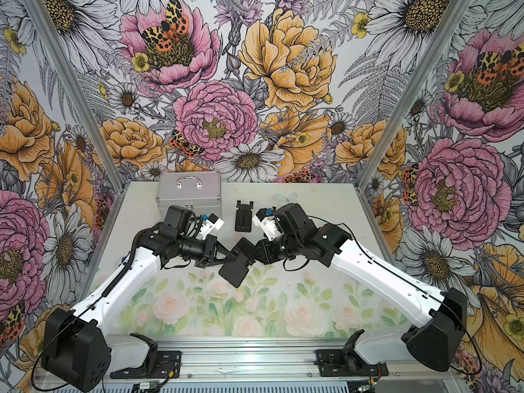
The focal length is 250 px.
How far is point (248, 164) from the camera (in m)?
1.19
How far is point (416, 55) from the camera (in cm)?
84.7
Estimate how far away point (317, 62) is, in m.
0.85
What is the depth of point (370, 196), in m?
1.22
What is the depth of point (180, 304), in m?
0.88
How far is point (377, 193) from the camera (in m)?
1.16
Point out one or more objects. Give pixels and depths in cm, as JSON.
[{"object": "black folded phone stand front", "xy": [244, 216], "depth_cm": 102.9}, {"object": "aluminium front rail", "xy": [218, 364], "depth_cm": 77.1}, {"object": "small green circuit board", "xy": [151, 387], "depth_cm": 71.5}]
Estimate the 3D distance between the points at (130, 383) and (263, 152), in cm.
95.8
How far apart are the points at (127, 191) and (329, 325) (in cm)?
102.4
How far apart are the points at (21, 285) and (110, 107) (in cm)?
66.8
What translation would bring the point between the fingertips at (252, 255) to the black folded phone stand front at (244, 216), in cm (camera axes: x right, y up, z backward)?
-1.2, 10.8, -27.4
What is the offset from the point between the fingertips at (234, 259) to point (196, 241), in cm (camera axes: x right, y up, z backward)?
-10.2, 5.6, 3.7
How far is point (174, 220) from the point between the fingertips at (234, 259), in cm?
20.7
